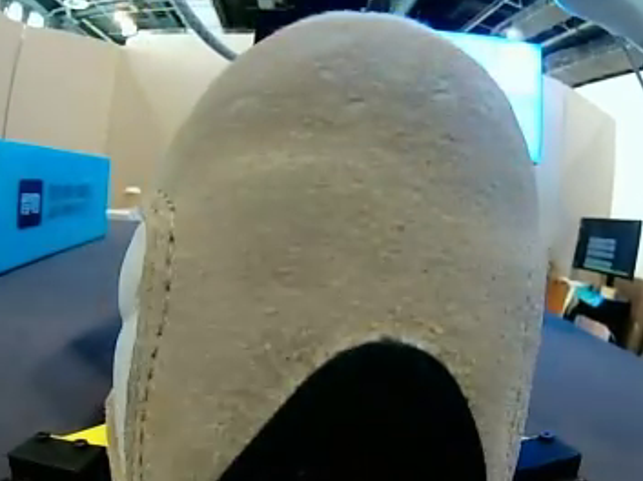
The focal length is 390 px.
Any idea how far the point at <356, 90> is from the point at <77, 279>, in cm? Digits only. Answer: 37.0
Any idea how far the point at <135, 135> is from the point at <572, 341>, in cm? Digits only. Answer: 260.2
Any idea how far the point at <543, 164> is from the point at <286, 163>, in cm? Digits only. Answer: 253.0
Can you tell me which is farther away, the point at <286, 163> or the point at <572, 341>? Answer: point at <572, 341>
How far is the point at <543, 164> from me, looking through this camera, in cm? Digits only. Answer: 211.0
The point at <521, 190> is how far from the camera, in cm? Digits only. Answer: 7.1
